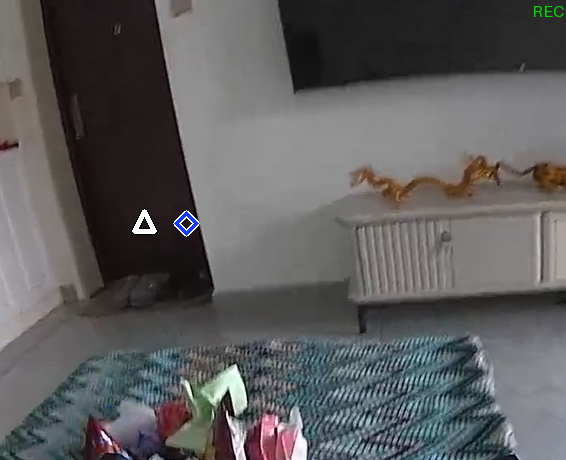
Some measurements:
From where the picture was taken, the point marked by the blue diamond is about 2.6m away.
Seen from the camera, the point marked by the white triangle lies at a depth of 2.7m.
